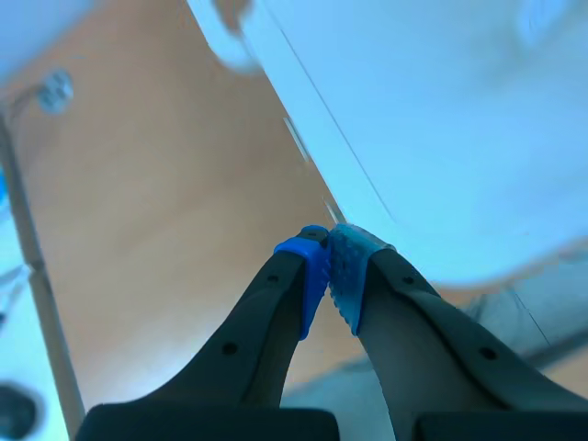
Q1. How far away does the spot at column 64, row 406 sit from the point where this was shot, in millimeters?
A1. 484 mm

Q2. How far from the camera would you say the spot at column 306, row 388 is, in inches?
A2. 16.5 in

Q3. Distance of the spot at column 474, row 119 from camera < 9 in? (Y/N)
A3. Y

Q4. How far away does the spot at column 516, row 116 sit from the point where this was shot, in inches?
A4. 6.8 in

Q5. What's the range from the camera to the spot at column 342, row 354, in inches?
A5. 16.1 in

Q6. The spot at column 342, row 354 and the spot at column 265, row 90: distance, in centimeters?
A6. 34.6 cm

